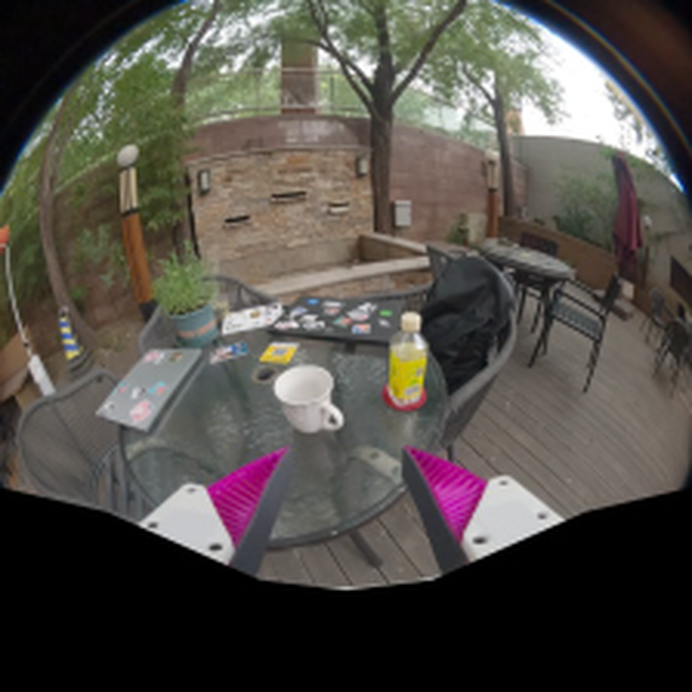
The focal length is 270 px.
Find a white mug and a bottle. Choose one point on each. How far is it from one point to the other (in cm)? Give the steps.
White mug: pixel (304, 393), depth ≈ 45.5 cm
Bottle: pixel (406, 347), depth ≈ 43.2 cm
Gap in the image plane ≈ 18.7 cm
Depth gap = 45.5 − 43.2 = 2.3 cm
Distance = √(gap in the image plane² + depth gap²) = √(18.7² + 2.3²) = 18.8 cm
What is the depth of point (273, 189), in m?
3.055
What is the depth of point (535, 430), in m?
1.206
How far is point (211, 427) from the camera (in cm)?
42.0
